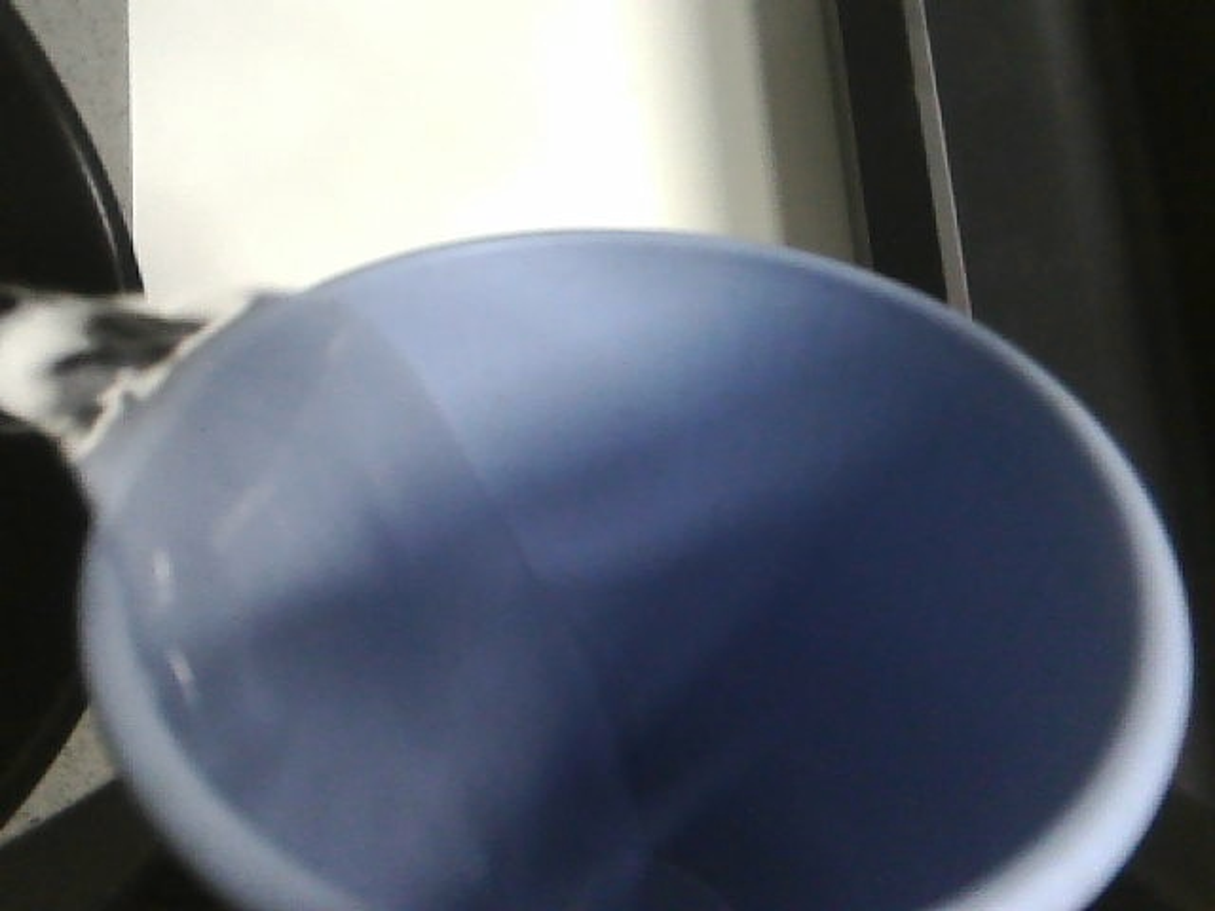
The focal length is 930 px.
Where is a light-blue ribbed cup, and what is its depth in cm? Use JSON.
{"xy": [593, 570], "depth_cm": 13.3}
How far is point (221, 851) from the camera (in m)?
0.052
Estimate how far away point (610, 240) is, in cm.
11.3
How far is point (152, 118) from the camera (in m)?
0.408
